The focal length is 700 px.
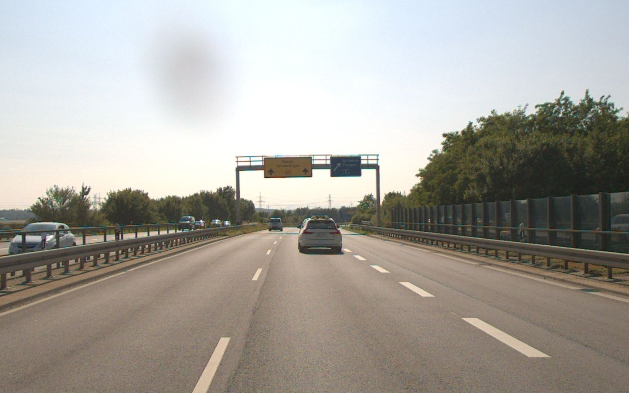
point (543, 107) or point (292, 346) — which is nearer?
point (292, 346)

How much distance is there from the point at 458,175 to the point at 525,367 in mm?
60445

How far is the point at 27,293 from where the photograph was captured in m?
13.5

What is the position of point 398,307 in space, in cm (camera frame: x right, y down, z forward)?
(145, 183, 1215)

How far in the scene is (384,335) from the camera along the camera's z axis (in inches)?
368

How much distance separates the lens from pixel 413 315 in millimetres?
10945

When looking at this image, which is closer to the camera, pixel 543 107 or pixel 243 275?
pixel 243 275

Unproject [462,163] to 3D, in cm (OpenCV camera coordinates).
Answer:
(1421, -301, 6781)

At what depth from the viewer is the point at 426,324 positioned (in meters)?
10.2

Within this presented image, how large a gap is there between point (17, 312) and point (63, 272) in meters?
6.80

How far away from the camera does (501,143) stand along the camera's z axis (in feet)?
197

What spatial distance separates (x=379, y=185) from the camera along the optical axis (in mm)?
76922

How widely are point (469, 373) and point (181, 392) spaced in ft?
9.34

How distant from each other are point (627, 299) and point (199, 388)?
9933mm

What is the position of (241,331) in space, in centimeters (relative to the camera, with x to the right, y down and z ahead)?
(-100, 175, 953)

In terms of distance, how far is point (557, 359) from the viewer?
7608 mm

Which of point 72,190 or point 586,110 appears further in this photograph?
point 72,190

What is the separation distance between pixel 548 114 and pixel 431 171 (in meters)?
14.9

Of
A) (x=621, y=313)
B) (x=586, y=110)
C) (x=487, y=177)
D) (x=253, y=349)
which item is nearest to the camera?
(x=253, y=349)

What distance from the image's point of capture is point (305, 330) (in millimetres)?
9593

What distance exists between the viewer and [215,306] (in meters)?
12.2

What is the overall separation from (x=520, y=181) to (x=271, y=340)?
51121 millimetres

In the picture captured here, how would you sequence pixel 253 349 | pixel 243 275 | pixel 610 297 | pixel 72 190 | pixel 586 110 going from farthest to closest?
pixel 72 190 > pixel 586 110 > pixel 243 275 > pixel 610 297 > pixel 253 349
